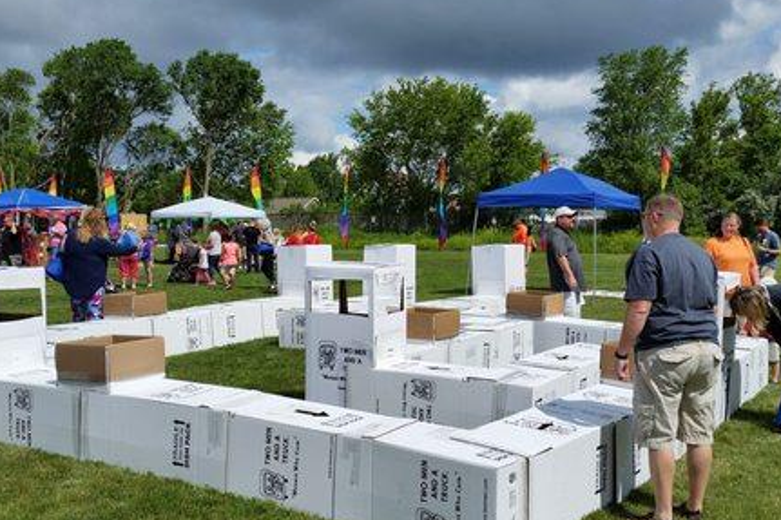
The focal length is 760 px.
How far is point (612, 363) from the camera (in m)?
5.35
